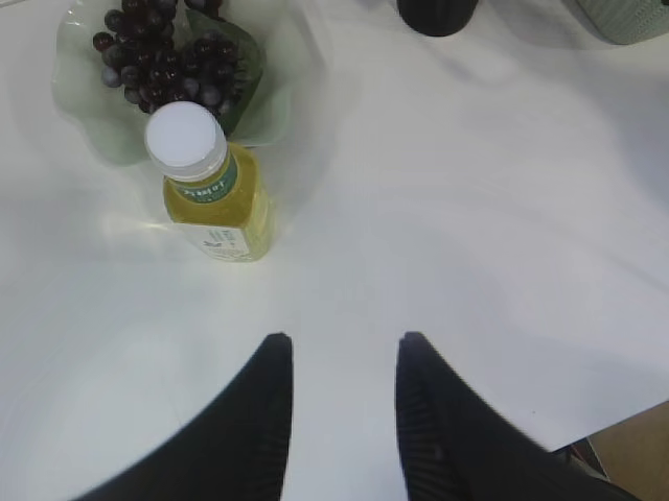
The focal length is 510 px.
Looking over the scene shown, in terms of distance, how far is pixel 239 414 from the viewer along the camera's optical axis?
0.083 meters

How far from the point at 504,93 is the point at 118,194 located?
0.386 metres

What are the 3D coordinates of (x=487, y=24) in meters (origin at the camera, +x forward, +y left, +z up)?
(0.537, -0.158, 0.216)

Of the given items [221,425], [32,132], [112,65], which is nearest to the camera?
[221,425]

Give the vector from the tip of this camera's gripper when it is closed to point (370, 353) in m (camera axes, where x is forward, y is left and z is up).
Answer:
(0.329, -0.028, -0.074)

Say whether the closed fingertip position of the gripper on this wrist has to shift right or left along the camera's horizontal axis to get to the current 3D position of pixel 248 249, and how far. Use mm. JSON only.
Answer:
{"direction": "left", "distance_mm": 73}

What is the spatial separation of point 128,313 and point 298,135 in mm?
225

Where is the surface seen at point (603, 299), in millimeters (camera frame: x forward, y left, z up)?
(469, -242, -60)

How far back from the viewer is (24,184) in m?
0.477

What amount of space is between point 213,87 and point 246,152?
0.138 metres

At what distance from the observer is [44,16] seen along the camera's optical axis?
1.709ft

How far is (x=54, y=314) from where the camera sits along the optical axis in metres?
0.449

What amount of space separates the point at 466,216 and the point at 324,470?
0.839 feet

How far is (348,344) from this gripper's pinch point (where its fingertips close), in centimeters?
33.7

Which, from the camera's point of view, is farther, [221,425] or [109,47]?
[109,47]

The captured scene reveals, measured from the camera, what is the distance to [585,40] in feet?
1.758

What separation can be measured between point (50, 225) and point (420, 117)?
36.0cm

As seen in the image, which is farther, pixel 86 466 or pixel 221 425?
pixel 86 466

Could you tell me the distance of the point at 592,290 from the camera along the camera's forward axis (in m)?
0.470

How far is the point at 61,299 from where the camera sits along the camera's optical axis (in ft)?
1.483

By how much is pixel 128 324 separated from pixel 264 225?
15.4cm

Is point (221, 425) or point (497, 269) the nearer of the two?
point (221, 425)

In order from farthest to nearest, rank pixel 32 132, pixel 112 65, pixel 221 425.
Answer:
pixel 32 132, pixel 112 65, pixel 221 425

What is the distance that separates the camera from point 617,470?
47.69 inches

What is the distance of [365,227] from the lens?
47.8 centimetres

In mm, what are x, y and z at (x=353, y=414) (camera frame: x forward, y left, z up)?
(437, -15, -154)

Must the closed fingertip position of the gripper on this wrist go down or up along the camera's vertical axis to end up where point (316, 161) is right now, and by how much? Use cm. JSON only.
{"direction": "up", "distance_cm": 10.1}
